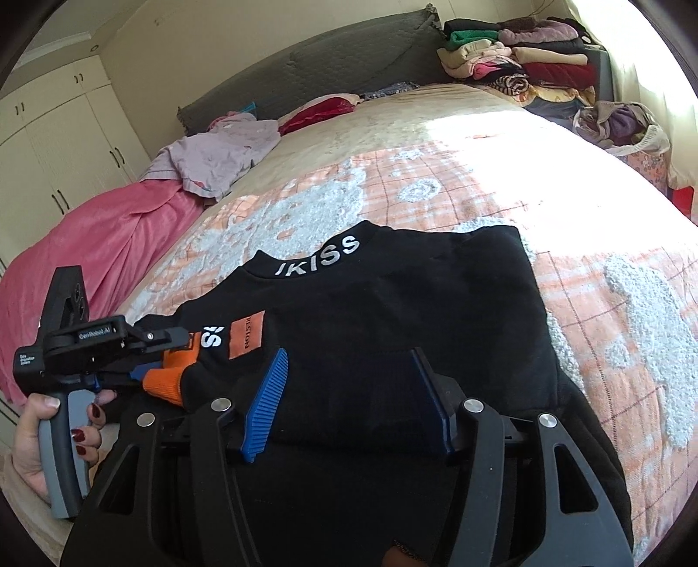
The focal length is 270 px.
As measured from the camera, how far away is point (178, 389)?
18.7 cm

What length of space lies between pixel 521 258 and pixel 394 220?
0.532 feet

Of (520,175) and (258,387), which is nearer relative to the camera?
(258,387)

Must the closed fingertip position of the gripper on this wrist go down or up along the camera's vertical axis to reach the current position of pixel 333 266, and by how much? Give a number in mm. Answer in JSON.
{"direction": "up", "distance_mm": 55}

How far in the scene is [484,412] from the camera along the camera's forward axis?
2.69 inches

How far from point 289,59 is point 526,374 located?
212.8 centimetres

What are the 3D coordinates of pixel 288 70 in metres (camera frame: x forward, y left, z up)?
(1.409, 0.417, 1.529)

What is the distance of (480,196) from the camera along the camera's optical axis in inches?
10.91

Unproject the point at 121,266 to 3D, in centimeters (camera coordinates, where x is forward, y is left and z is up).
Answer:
(49.4, 56.4, 4.9)

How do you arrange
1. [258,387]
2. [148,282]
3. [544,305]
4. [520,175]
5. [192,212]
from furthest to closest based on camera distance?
[192,212] → [148,282] → [520,175] → [544,305] → [258,387]

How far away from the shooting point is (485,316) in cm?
16.1

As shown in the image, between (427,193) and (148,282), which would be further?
(148,282)

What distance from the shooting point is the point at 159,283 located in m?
0.44

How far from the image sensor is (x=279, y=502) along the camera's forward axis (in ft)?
0.38

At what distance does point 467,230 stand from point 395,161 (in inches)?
10.37

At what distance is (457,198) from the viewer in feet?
0.96

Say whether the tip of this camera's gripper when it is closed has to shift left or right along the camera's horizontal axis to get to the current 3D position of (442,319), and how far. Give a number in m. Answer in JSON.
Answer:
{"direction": "right", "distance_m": 0.064}

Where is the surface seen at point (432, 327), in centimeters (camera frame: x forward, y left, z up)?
(17.6, -5.8, -2.8)

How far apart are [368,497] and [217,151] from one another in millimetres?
1094

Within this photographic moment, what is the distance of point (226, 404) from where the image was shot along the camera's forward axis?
7.4 centimetres

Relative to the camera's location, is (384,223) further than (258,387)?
Yes

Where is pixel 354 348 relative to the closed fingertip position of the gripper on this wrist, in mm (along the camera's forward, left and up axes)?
(57, -4, -8)

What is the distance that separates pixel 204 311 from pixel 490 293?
0.954 ft

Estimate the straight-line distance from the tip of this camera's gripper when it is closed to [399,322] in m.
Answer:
0.07

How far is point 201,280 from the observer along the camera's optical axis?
1.202 feet

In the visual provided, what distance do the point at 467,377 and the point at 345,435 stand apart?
79 millimetres

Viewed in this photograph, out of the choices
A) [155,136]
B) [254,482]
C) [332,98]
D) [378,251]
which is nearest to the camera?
[254,482]
